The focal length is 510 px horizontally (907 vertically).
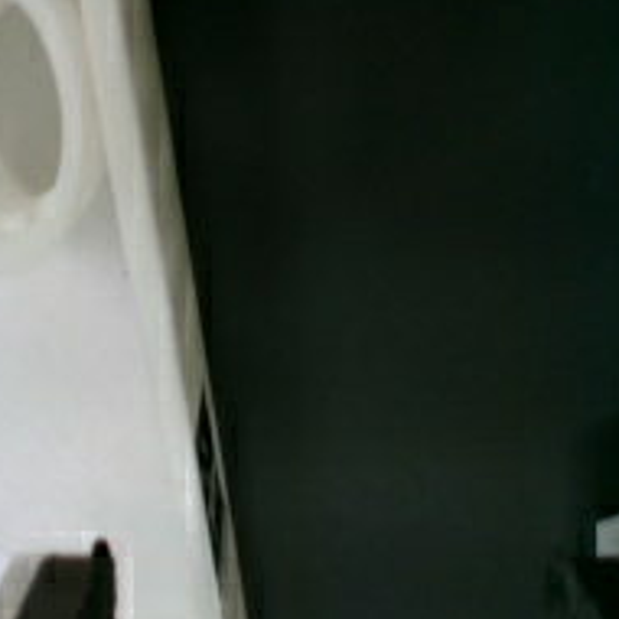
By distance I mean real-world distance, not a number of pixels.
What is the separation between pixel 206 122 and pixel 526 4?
7.8cm

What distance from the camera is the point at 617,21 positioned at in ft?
0.42

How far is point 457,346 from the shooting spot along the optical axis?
0.458 ft

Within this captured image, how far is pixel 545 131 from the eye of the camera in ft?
0.43

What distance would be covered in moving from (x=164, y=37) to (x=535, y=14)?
8.8cm

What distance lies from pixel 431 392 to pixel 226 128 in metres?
0.07

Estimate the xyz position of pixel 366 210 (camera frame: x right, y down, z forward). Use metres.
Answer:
(0.014, -0.014, 0.130)

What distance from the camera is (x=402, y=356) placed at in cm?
13.8

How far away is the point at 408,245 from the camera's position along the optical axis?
0.13 m

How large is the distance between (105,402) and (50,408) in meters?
0.01

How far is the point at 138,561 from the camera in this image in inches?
5.28

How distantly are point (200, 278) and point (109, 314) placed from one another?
0.072 ft

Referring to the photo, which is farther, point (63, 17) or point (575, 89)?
point (575, 89)

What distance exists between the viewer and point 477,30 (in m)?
0.12

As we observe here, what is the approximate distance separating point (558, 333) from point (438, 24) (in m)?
0.06

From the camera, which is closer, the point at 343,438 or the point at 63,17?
the point at 63,17

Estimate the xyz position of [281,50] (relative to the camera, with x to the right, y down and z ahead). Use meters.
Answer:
(-0.007, -0.034, 0.121)

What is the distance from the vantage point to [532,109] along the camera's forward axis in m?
0.13

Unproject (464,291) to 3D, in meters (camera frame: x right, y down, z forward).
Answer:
(0.041, -0.003, 0.137)

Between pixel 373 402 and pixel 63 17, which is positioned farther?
pixel 373 402

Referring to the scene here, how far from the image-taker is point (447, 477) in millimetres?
146
